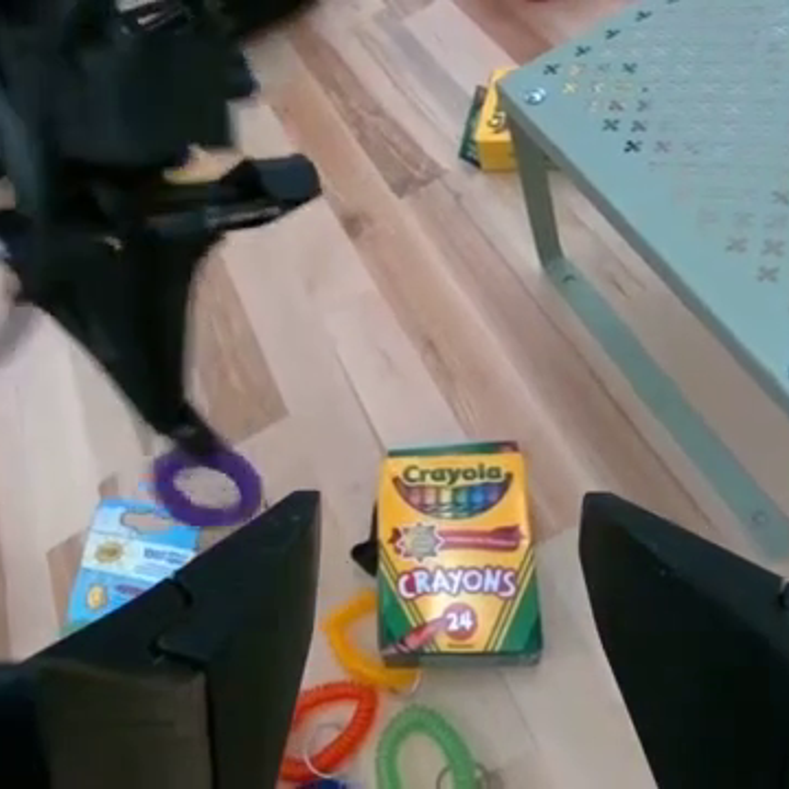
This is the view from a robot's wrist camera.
Aiming the end effector at the Crayola box near (x=459, y=590) requires, in the camera image, a move down.
The Crayola box near (x=459, y=590) sits 32 cm from the camera.
Taken left-right from the claw, the Crayola box near (x=459, y=590) is located 2 cm to the right.
